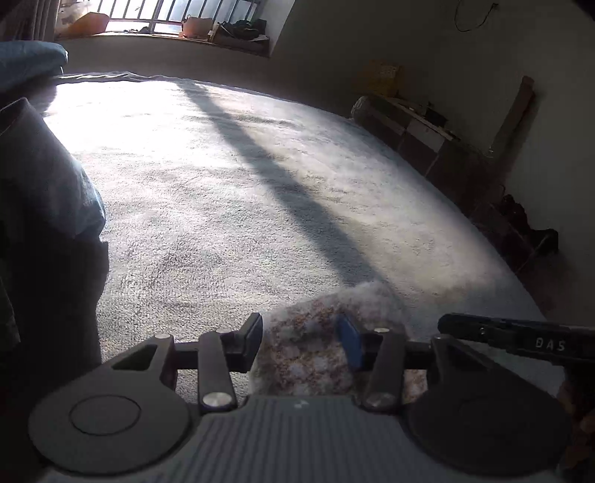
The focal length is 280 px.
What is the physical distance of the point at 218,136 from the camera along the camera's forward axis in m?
0.49

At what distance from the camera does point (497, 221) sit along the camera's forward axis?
4.324ft

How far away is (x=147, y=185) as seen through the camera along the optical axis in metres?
0.31

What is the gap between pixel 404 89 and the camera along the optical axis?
69.06 inches

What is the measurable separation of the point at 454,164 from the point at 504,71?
888mm

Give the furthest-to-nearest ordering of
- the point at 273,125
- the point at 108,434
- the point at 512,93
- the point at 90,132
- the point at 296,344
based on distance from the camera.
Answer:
1. the point at 512,93
2. the point at 273,125
3. the point at 90,132
4. the point at 296,344
5. the point at 108,434

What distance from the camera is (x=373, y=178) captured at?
2.025 feet

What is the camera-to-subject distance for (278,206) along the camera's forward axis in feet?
1.24

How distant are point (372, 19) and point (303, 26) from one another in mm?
504

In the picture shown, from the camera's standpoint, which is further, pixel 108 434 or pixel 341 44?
pixel 341 44

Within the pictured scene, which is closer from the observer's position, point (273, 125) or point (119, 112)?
point (119, 112)

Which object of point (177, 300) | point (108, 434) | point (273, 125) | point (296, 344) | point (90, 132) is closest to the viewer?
point (108, 434)

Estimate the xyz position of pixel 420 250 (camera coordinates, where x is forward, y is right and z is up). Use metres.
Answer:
(0.443, 0.203, 0.004)

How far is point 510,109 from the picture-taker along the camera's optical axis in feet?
3.96

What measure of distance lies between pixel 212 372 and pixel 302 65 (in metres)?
1.91

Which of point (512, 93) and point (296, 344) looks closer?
point (296, 344)

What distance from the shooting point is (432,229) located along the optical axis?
0.54 m

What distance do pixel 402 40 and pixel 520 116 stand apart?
993mm

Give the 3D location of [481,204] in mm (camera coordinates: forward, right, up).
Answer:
(1409, 1089, 298)

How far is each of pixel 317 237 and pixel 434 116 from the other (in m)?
1.53

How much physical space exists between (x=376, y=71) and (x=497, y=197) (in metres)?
1.17

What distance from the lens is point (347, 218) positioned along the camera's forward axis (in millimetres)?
422

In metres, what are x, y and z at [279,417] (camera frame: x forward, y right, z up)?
(0.056, -0.005, -0.037)
